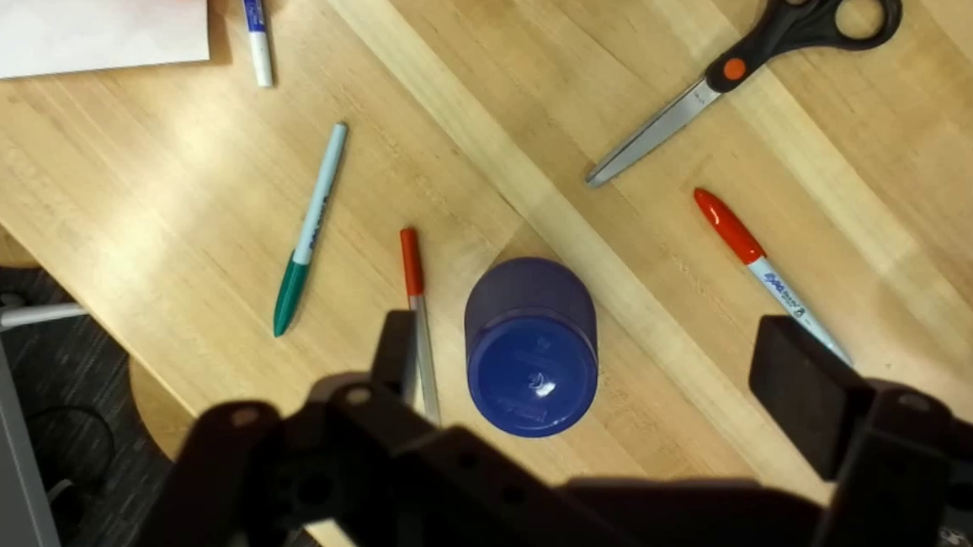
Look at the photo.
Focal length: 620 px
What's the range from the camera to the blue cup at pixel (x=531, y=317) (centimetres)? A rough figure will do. Around 27 cm
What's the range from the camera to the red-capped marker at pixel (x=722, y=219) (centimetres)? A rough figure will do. Around 36 cm
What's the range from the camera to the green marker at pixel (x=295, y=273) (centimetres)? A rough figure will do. Around 39 cm
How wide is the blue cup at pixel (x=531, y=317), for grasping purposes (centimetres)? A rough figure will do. Around 6 cm
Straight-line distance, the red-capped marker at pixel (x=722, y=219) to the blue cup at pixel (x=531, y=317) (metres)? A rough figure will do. Around 0.16 m
